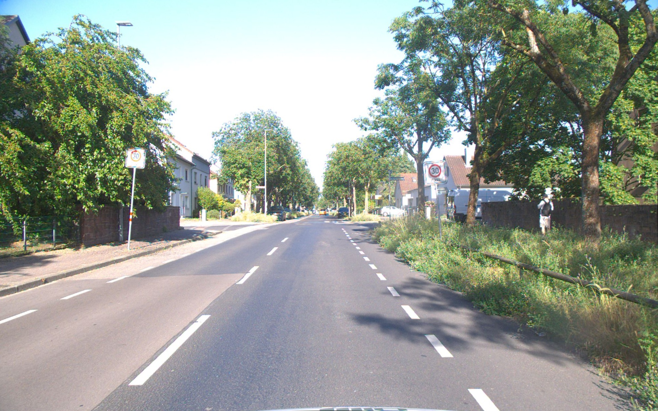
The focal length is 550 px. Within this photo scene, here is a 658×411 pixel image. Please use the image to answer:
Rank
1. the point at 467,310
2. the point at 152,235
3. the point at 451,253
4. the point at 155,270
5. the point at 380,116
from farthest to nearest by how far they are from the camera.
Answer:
the point at 380,116 → the point at 152,235 → the point at 155,270 → the point at 451,253 → the point at 467,310

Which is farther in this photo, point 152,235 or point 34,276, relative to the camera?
point 152,235

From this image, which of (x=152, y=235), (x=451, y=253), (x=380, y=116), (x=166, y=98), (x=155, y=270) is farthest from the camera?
(x=380, y=116)

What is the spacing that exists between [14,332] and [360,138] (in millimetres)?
47300

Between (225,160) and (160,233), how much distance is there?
26239 millimetres

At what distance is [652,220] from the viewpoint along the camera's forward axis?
16.5 m

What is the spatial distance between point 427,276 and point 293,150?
54944mm

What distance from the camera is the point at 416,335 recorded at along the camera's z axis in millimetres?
6658

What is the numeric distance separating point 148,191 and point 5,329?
15.0m

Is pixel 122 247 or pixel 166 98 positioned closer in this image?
pixel 166 98

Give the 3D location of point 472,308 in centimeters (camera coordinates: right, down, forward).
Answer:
(213, 156, 855)

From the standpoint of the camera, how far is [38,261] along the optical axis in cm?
1539

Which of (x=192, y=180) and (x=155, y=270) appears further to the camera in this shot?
(x=192, y=180)

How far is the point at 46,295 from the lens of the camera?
34.2 feet

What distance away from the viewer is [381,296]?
9.53 m

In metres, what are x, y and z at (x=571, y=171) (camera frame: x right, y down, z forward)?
(11.39, -1.43, 26.65)

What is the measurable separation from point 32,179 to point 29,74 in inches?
194

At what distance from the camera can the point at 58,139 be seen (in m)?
18.8

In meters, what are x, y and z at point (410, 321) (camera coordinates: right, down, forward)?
(1.04, 1.54, 7.51)

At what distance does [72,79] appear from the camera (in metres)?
17.9

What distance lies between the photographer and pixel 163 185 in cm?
2543

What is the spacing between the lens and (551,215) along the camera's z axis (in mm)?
21843

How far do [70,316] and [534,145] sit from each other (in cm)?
2358
